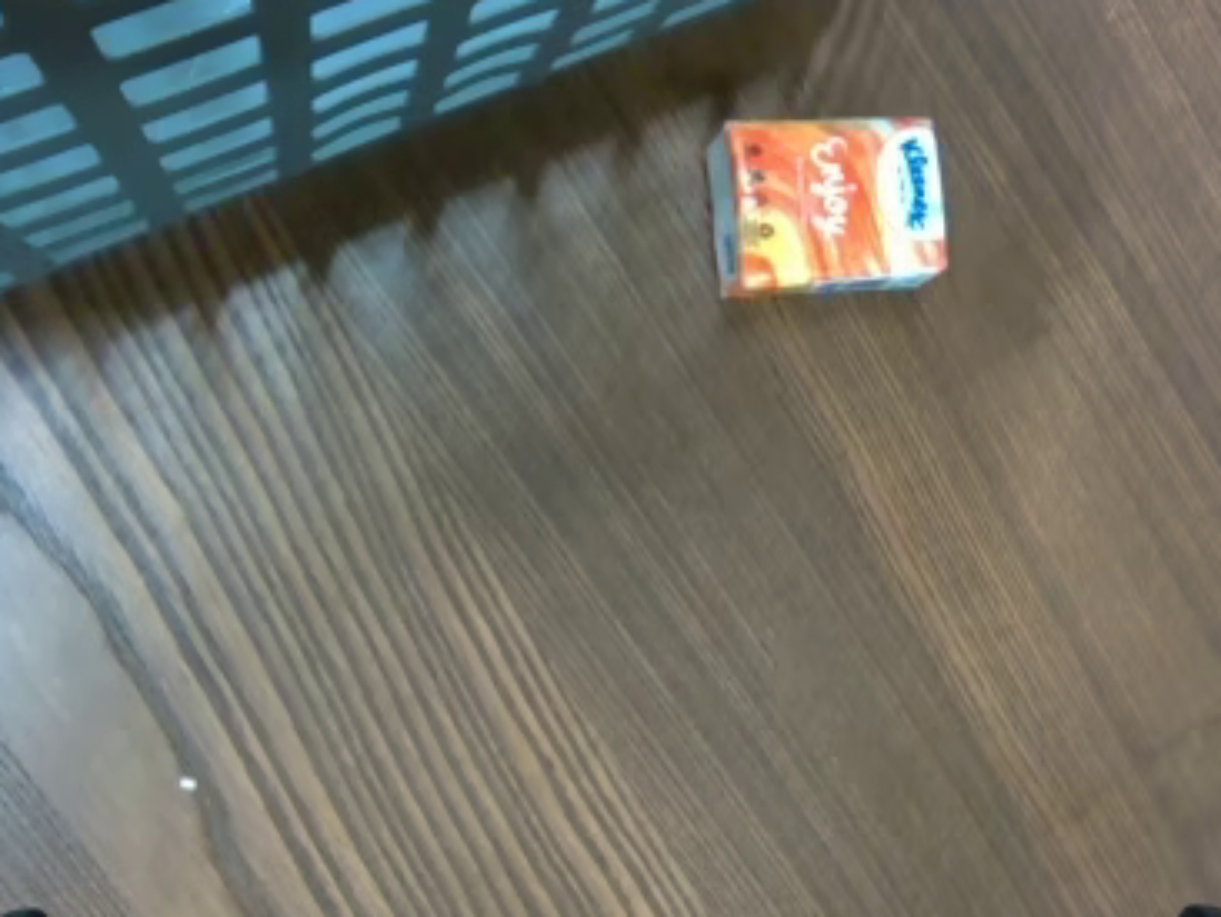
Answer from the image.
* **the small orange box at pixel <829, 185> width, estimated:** 0.053 metres
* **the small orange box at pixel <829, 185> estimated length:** 0.076 metres
